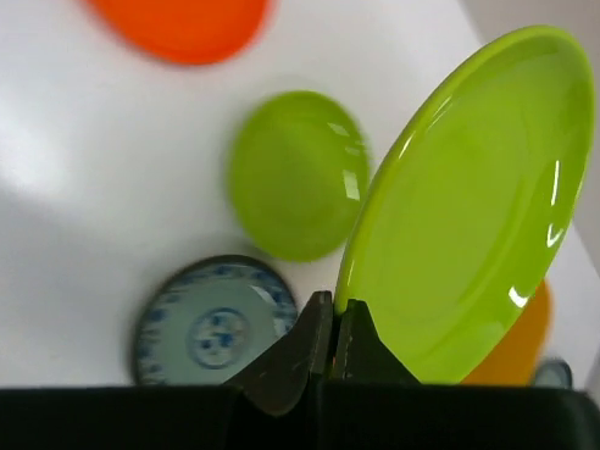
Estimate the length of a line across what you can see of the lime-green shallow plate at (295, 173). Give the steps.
True span: about 14.6 cm
Opposite edges: (267, 250), (327, 98)
Span in pixels = sqrt((327 - 267)^2 + (250 - 98)^2) = 163 px
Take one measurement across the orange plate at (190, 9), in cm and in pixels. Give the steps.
True span: about 12.6 cm
Opposite edges: (95, 9), (266, 9)
Span in pixels = 266 - 95 = 171 px
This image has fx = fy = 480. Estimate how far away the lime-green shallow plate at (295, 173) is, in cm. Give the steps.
Depth = focal length * true span / span in pixels = 480 * 14.6 / 163 = 43.0 cm
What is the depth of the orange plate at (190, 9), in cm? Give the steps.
Depth = focal length * true span / span in pixels = 480 * 12.6 / 171 = 35.4 cm
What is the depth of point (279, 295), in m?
0.431
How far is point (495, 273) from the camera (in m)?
0.226
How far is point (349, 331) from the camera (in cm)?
10.9
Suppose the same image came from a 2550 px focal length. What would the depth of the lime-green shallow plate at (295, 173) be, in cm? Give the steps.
Depth = focal length * true span / span in pixels = 2550 * 14.6 / 163 = 228.4 cm
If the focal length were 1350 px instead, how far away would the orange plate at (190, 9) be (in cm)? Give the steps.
Depth = focal length * true span / span in pixels = 1350 * 12.6 / 171 = 99.5 cm
